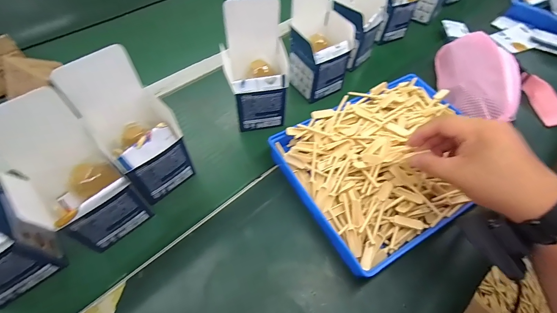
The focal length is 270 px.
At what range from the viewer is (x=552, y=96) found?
0.523 metres

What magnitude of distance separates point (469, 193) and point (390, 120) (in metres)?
0.177

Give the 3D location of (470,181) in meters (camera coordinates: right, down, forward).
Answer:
(0.200, 0.026, 0.286)

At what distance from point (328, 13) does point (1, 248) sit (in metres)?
0.546

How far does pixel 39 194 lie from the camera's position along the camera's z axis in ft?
1.066

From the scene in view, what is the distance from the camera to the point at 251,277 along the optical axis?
0.347 meters

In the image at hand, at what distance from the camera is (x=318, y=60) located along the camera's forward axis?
45.5cm

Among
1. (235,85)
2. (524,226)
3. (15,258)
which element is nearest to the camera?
(524,226)

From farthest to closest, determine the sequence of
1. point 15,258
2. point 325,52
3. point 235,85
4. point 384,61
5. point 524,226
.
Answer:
point 384,61
point 325,52
point 235,85
point 15,258
point 524,226

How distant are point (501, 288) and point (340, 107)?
0.696 metres

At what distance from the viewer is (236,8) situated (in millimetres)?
385

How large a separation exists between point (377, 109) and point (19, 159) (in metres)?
0.480

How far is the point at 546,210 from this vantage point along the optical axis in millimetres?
247

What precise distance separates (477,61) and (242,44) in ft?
1.446

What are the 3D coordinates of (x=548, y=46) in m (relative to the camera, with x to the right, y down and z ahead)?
(0.624, -0.254, 0.635)

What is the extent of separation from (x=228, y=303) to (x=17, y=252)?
22.9 cm

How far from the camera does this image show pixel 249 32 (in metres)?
0.416

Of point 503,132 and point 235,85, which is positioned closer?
point 503,132

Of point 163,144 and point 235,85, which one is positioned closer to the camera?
point 163,144

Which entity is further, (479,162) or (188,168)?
(188,168)

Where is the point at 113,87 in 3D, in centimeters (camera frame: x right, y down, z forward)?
(-20.4, -8.5, 33.9)

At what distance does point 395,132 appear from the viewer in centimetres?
41.9

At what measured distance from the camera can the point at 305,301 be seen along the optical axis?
0.335 m
